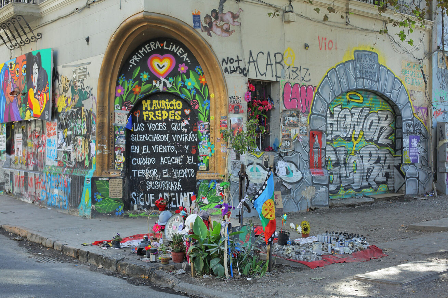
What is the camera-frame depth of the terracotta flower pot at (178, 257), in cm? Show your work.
Edge pixels: (171, 254), (184, 254)
Physical span across the line of sight ≈ 19.6 cm
Span in pixels = 184 - 171 = 13 px
Focal length ≈ 430 px
Distance from the camera = focal length × physical span / span in pixels = 430 × 19.6 / 13 = 648.3 cm
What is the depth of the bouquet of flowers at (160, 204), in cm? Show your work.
Edge pixels: (157, 199), (164, 210)
Physical span across the line of sight ≈ 25.2 cm
Span in pixels = √((164 - 157)² + (210 - 199)²) = 13 px
Distance from the camera = focal length × physical span / span in pixels = 430 × 25.2 / 13 = 833.5 cm
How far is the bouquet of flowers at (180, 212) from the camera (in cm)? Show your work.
Edge pixels: (176, 210), (186, 217)
Physical span across the line of sight ≈ 21.1 cm
Span in pixels = √((186 - 176)² + (217 - 210)²) = 12 px
Distance from the camera = focal length × physical span / span in pixels = 430 × 21.1 / 12 = 756.1 cm
